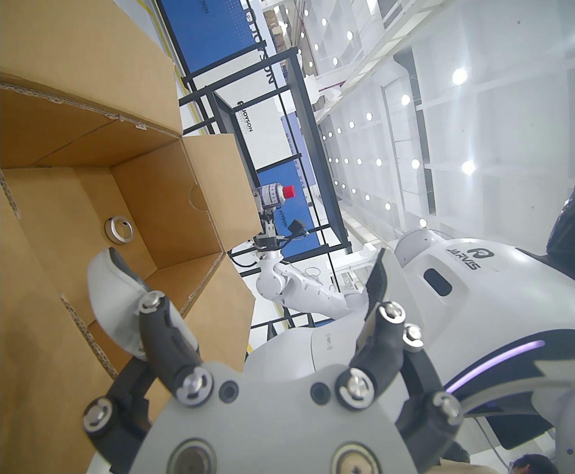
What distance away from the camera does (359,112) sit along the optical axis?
5.860 m

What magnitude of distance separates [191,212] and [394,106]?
6287mm

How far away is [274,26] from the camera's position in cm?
397.8

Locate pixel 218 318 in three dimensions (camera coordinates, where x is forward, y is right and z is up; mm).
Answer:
(309, -81, -111)

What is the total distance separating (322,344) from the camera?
43.0cm

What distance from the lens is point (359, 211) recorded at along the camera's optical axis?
22.777ft

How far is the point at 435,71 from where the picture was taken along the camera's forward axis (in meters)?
4.032

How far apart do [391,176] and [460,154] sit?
1616 millimetres

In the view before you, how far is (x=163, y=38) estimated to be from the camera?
229.0cm

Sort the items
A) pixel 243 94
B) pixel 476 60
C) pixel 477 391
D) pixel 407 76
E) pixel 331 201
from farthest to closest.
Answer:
pixel 407 76, pixel 476 60, pixel 243 94, pixel 331 201, pixel 477 391

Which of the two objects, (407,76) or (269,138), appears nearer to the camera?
(269,138)

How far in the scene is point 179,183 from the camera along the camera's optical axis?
1.311 feet

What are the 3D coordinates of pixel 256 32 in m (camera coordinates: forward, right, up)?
(2.451, -0.224, 2.503)

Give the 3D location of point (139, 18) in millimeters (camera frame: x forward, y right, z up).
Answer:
(1848, -1301, 2131)

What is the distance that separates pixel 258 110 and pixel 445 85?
4.077 metres

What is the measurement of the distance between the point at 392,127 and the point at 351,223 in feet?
9.553

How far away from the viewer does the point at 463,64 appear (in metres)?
3.617

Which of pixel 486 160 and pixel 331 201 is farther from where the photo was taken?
pixel 486 160

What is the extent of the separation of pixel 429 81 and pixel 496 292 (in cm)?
590.9

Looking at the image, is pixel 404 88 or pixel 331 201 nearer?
pixel 331 201

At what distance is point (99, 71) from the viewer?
190mm

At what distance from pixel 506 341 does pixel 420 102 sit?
5.978m

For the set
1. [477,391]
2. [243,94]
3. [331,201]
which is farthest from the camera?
[243,94]
